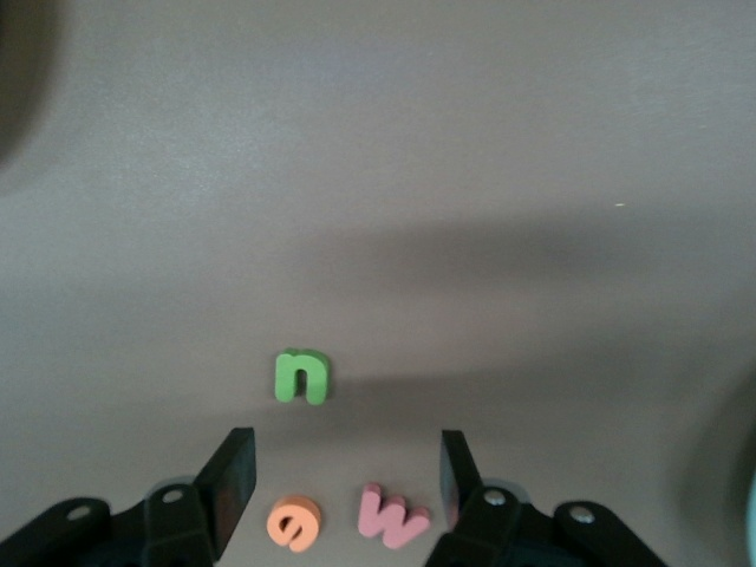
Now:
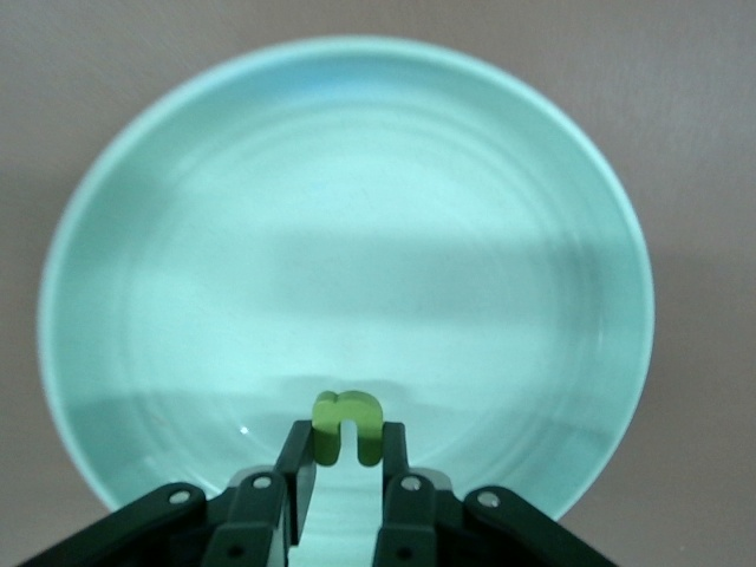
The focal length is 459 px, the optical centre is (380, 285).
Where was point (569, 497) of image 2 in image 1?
out of view
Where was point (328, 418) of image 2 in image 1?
moved
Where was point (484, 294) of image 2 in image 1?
out of view
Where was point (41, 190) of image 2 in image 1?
[686, 429]
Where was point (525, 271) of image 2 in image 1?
out of view
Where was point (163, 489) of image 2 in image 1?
on the gripper
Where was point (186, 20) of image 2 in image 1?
out of view
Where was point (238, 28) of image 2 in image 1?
out of view
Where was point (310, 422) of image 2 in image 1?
on the gripper
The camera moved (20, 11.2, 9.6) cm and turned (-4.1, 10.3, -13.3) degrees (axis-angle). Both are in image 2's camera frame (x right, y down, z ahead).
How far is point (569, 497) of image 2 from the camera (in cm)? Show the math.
In image 1: out of view, so can't triangulate
Estimated depth ≈ 17.4 cm
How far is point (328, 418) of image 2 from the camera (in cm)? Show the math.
In image 1: it moved, so can't triangulate
Estimated depth ≈ 15.3 cm
